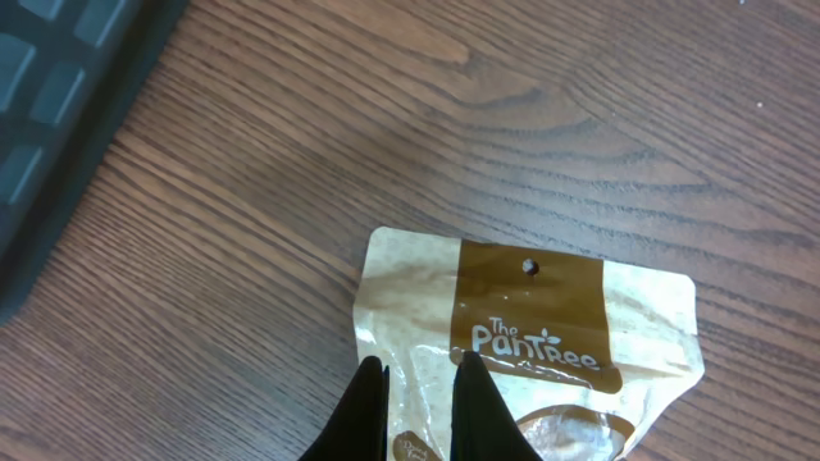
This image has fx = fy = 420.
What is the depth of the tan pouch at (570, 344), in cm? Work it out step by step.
Actual span: about 15.4 cm
Opposite edges: (358, 344), (697, 344)
Apparent span = 697 - 358 = 339 px
Depth = focal length * actual span / apparent span = 420 * 15.4 / 339 = 19.1 cm
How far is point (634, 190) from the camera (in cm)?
20.2
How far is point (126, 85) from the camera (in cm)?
20.4
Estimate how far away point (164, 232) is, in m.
0.21
